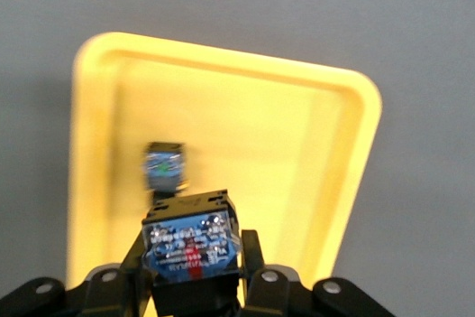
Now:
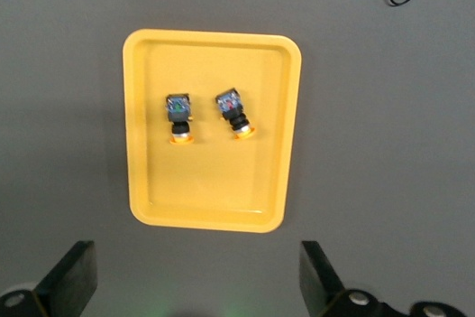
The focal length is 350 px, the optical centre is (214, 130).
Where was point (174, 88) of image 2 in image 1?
[161, 133]
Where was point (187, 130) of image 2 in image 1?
hidden
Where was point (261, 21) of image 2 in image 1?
[318, 40]
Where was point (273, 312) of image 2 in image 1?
out of view
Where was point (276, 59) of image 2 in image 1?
[332, 104]
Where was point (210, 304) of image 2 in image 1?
out of view
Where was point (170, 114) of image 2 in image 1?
[151, 178]
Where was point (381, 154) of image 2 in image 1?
[464, 261]
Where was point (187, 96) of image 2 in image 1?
[180, 148]
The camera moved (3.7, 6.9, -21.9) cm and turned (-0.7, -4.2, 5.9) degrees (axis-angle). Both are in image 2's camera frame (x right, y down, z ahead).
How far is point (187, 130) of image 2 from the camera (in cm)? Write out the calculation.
In image 1: hidden, so can't triangulate
Depth by eye: about 56.0 cm
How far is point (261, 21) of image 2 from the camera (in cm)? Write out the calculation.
In image 1: (318, 40)
Lens distortion: small
Without the rotation = (318, 40) rotated by (0.7, 4.2, -5.9) degrees = (337, 21)
Parallax in x = 337 - 261 = 76 px
Pixels from centre = 337 - 214 = 123 px
Depth = (focal length * move right - pixels from centre * move ahead) / parallax = (350 * 3.7 - 123 * (-21.9)) / 76 = (1295 - (-2693.7)) / 76 = 3988.7 / 76 = 52.5 cm
